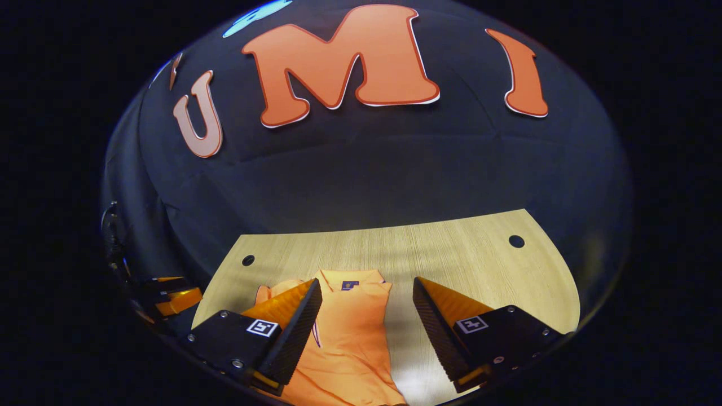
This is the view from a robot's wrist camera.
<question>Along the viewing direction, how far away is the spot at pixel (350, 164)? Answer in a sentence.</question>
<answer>The distance between the camera and the spot at pixel (350, 164) comes out to 38.6 centimeters.</answer>
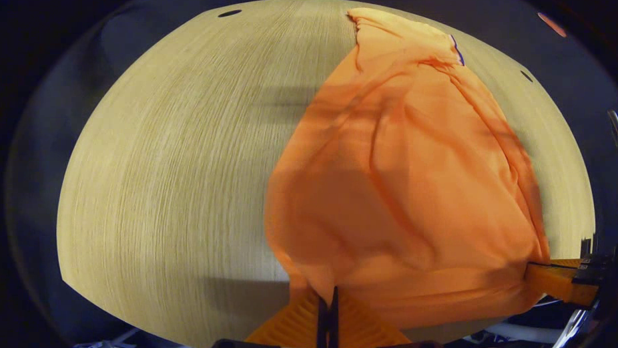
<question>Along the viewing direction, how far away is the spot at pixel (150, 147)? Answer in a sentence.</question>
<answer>The distance between the camera and the spot at pixel (150, 147) comes out to 18.1 centimeters.</answer>
